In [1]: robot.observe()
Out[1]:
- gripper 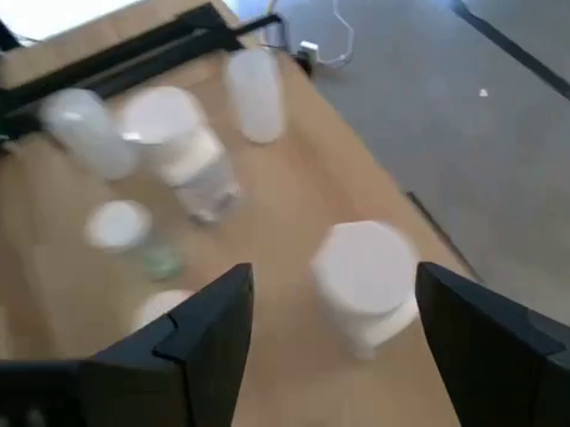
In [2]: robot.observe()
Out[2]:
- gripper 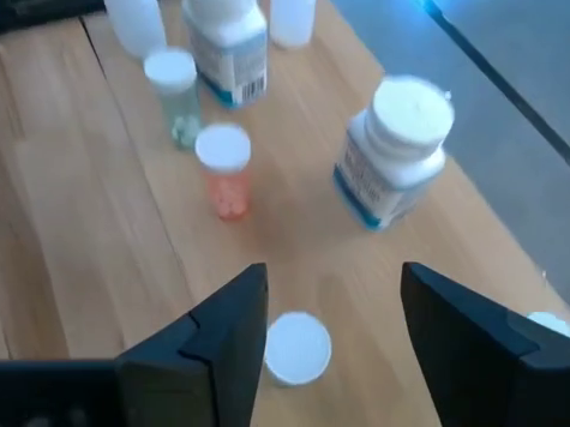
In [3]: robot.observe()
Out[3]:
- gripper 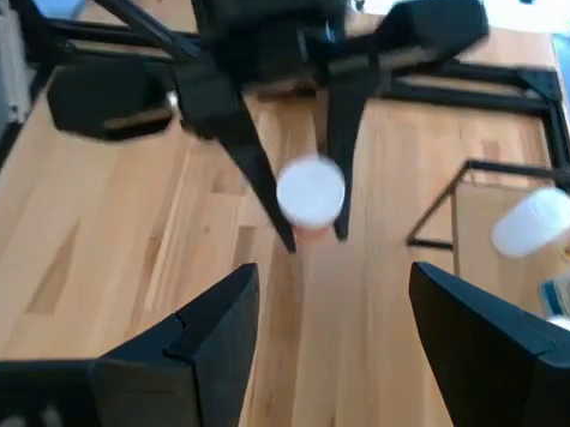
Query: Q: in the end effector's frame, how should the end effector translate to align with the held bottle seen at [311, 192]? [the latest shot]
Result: left 0.3 inches; up 0.3 inches
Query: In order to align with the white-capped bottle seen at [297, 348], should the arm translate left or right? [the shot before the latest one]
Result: left
